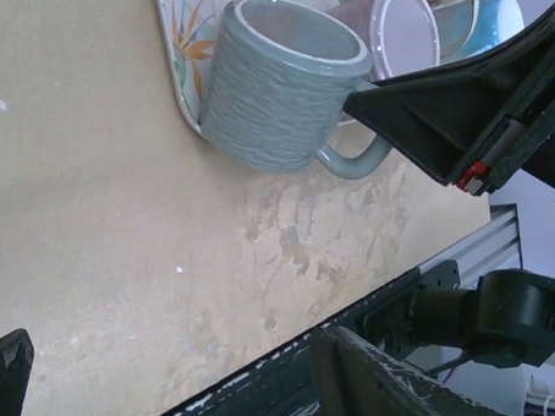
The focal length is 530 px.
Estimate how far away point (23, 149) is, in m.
0.320
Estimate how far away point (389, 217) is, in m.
0.570
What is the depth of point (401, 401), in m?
0.095
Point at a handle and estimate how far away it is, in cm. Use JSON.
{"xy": [351, 168], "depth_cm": 37.6}
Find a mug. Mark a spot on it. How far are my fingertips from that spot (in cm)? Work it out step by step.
Where the fingertips would meet: at (181, 338), depth ≈ 14.8 cm
Mug: at (290, 55), depth ≈ 30.5 cm
Ahead = object depth − fingertip depth = 30.5 − 14.8 = 15.7 cm
Right of the fingertips ≈ 5.5 cm
Down from the fingertips ≈ -13.8 cm
Straight-line distance = √(ahead² + right² + down²) = √(15.7² + 5.5² + (-13.8)²) = 21.6 cm
